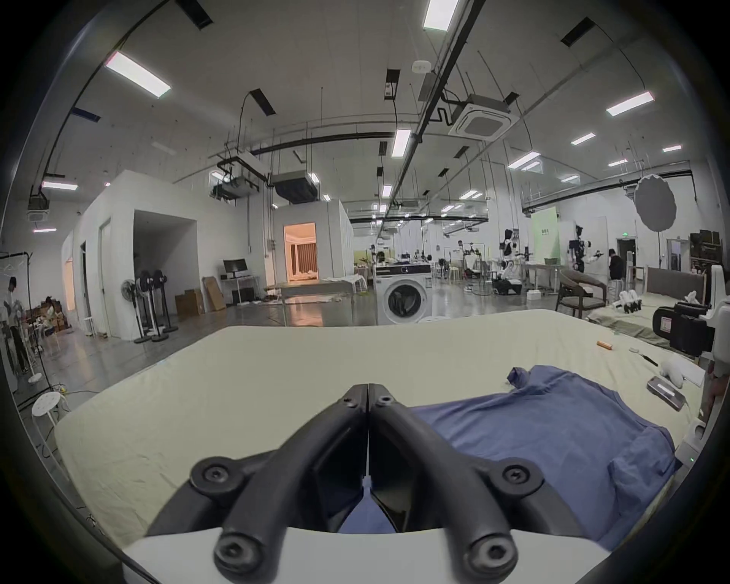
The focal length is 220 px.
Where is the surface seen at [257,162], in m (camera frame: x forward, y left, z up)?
(3.941, 2.460, 2.978)

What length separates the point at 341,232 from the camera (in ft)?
23.105

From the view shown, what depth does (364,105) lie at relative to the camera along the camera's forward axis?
14.648 ft

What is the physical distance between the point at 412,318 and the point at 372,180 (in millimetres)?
8369

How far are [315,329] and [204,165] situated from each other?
824.6cm

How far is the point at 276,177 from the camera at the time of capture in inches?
205.02

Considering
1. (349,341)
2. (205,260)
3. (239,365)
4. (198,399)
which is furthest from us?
(205,260)

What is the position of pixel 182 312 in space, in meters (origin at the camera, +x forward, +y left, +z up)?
(4.159, 4.654, -0.506)

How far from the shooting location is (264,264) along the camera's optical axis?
6.307m

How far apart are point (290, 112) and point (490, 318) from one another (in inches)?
264.32

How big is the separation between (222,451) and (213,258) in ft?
20.158

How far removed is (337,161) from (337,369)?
9.270 m

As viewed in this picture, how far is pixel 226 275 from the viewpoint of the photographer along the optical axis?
5.252 metres

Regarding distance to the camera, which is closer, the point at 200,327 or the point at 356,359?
the point at 356,359

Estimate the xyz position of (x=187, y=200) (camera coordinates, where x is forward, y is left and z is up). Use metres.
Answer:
(3.715, 4.302, 2.222)

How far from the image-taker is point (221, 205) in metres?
5.089

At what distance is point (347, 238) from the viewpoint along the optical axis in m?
7.824

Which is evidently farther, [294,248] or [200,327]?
[294,248]

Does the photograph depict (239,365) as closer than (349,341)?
Yes

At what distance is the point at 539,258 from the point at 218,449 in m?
6.525

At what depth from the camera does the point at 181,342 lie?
2406 millimetres

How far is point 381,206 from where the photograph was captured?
863.6 cm

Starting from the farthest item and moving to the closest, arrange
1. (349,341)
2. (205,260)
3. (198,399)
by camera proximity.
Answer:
(205,260)
(349,341)
(198,399)
